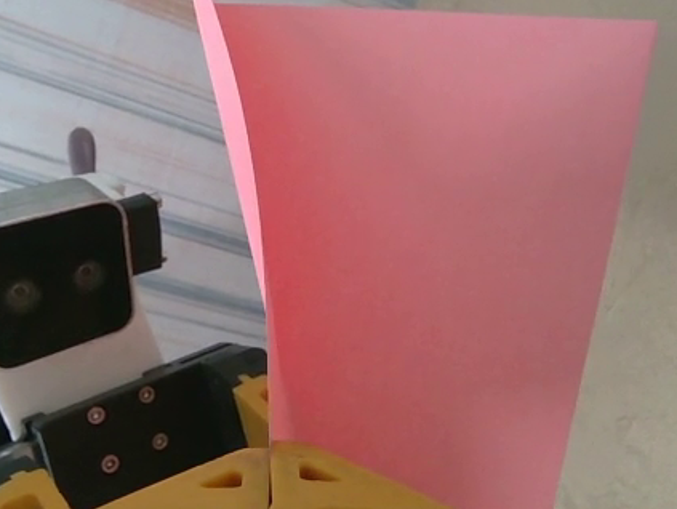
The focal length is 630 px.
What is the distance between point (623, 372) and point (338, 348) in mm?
272

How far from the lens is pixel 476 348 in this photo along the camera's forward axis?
112 millimetres

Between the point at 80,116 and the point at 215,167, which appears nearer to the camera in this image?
the point at 80,116

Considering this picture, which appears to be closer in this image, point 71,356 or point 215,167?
point 71,356

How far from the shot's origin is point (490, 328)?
112 millimetres

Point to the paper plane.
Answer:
[434,234]

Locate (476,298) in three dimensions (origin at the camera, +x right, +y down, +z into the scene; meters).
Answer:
(0.023, 0.007, 0.111)

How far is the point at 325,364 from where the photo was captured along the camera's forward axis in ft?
0.350

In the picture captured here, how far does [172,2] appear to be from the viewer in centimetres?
61.7

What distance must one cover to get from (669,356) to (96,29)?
0.559 m

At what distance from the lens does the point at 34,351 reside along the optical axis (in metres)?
0.159

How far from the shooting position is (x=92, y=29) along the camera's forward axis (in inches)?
23.59

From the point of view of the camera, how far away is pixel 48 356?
6.40 inches

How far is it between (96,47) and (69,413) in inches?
21.10

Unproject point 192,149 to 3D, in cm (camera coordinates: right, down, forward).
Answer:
(-15.7, -11.3, 66.7)

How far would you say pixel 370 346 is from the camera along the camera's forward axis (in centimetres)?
10.9

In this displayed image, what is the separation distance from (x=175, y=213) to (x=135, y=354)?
0.517 meters

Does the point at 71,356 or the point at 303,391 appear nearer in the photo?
the point at 303,391
